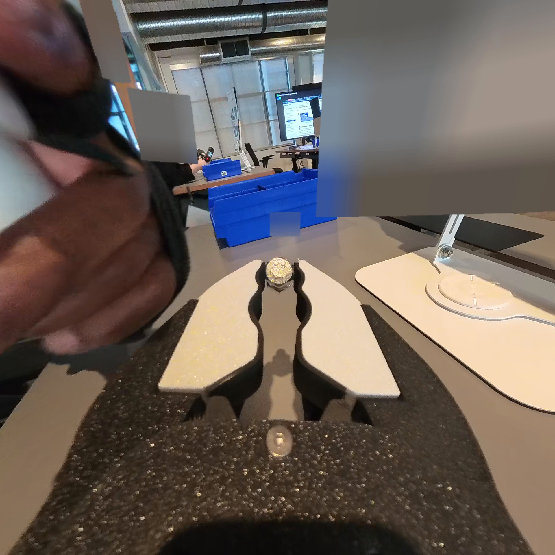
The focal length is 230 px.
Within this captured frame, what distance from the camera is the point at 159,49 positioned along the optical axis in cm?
499.2

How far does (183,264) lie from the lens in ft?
0.385

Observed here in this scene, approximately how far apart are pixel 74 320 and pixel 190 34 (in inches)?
227.43

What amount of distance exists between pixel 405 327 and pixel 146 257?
24.0 cm

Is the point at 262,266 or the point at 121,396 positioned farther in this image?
the point at 262,266

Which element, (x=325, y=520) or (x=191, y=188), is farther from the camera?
(x=191, y=188)

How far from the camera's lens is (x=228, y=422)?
5.6 cm

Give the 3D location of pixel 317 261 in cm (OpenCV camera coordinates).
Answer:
(6.7, -2.7, 39.0)

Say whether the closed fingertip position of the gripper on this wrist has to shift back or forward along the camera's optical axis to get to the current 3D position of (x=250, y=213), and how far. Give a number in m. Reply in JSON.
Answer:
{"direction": "forward", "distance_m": 0.334}

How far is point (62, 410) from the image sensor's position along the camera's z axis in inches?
8.50

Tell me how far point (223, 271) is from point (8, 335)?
355mm

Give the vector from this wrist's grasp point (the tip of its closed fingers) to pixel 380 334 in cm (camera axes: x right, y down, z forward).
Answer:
(3.5, 2.8, -6.2)

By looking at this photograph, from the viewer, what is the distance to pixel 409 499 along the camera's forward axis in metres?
0.043

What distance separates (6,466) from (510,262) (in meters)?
0.554

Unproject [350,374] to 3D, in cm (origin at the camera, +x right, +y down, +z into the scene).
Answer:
(2.1, 2.8, 6.8)

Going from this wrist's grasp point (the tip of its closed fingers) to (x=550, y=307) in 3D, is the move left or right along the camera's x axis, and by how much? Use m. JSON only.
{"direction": "right", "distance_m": 0.259}

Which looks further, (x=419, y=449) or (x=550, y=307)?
(x=550, y=307)

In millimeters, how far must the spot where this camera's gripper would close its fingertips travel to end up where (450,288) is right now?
224

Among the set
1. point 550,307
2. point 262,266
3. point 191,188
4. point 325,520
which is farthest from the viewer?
point 191,188

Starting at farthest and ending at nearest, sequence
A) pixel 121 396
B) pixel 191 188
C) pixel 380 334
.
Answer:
pixel 191 188
pixel 380 334
pixel 121 396

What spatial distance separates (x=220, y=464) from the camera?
46mm

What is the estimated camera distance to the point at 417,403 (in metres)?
0.062

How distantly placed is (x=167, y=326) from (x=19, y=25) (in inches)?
2.97

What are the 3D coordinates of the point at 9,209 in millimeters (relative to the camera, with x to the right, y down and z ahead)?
(-83, -21, 72)

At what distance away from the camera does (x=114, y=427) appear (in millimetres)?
55

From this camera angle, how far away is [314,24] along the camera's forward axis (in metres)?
4.295

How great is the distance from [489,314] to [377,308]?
0.099 metres
